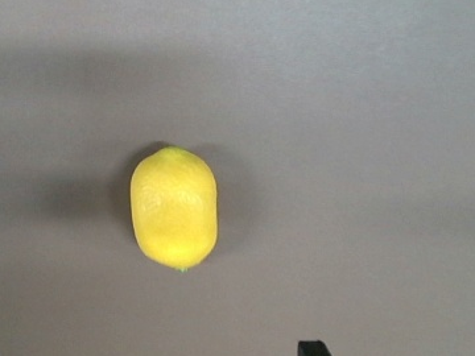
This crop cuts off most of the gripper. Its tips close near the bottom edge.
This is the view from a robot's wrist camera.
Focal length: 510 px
> My fingers vs the lemon at pixel (172, 186): how far apart, left to right in mm? Number only. Use signs: + is right.
6
> Which direction, up or down in its own view, must the hand go to point right at the lemon at pixel (172, 186)?
up
> How far to go forward till I'm level with the lemon at pixel (172, 186) in mm? Number only.
161
